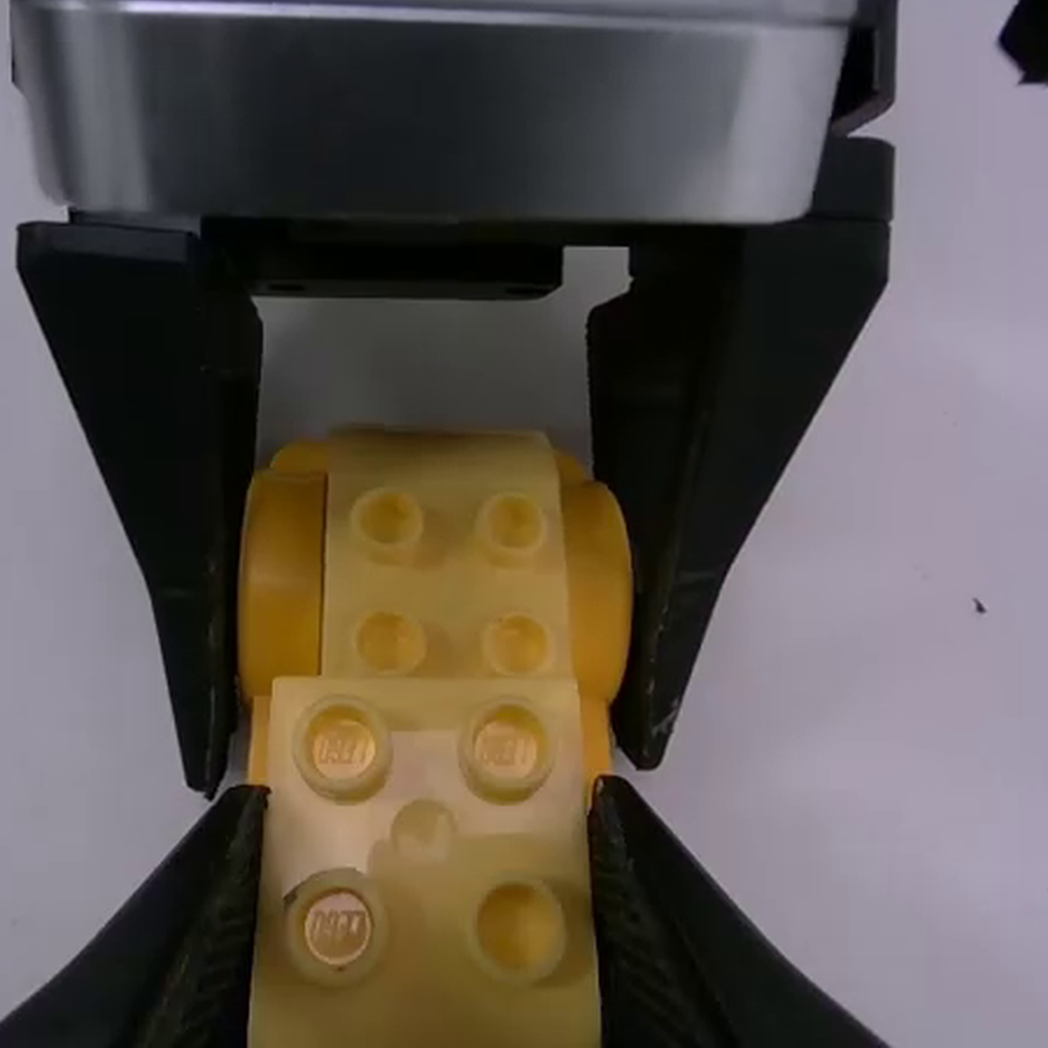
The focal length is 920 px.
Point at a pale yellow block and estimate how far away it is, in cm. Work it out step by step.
Location: (425, 921)
Opposite edges: (264, 861), (588, 861)
Apparent span = 588 − 264 = 324 px
Actual span ≈ 3.2 cm
Distance from the camera = focal length × actual span ÷ apparent span = 920 × 3.2 ÷ 324 = 9.1 cm
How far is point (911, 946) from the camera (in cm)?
13.9
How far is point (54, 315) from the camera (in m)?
0.096
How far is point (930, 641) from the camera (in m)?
0.161
